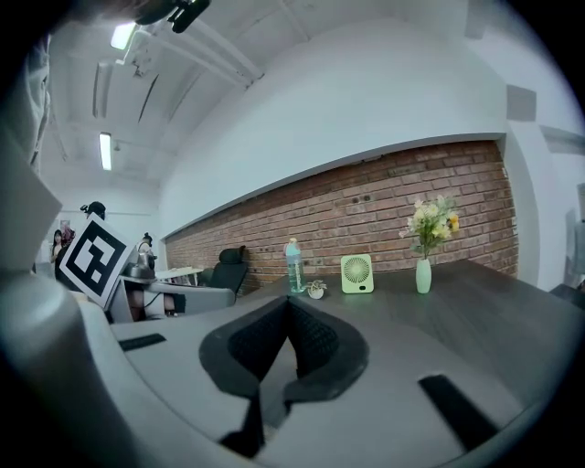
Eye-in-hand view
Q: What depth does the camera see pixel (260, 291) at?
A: 0.733 meters
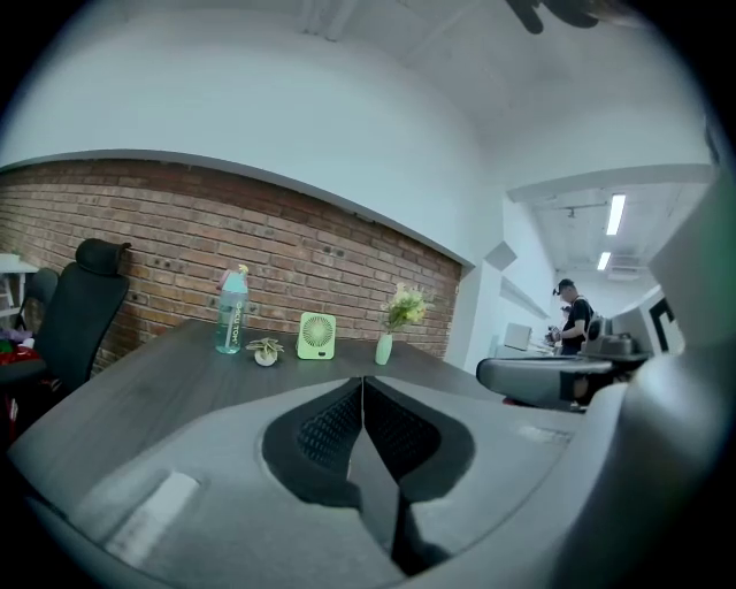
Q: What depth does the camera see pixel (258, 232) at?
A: 0.688 meters
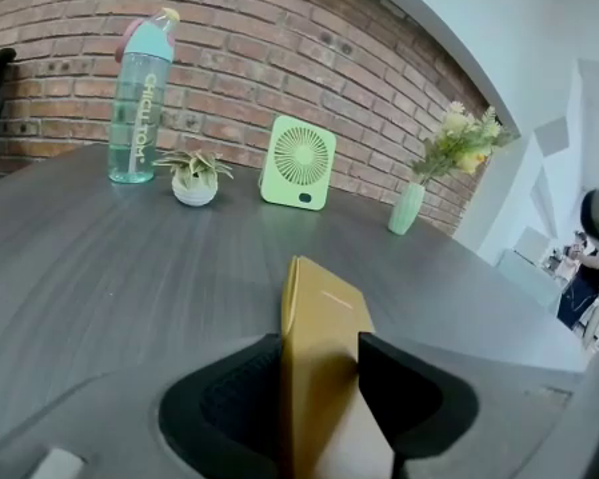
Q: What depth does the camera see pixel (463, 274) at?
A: 0.344 meters
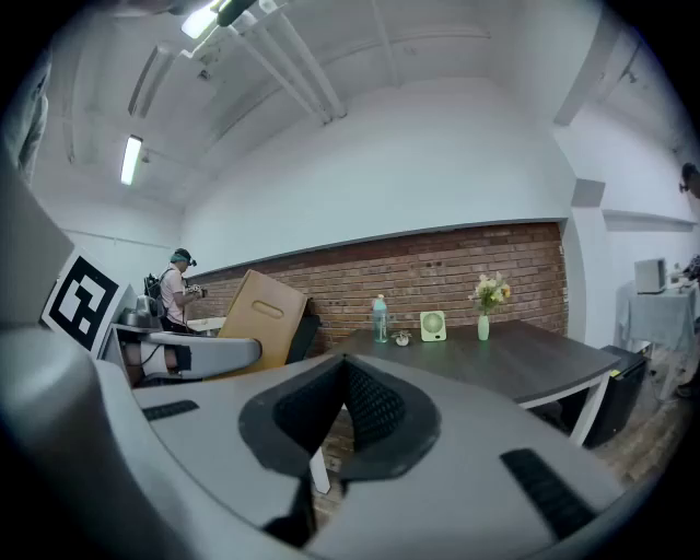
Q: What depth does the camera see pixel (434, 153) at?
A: 0.980 meters
